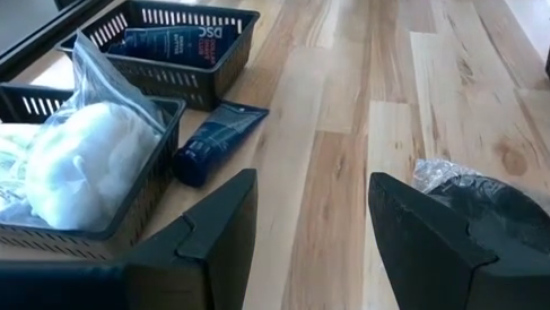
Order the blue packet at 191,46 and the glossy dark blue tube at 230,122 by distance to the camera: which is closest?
glossy dark blue tube
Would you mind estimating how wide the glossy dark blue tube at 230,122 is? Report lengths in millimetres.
33
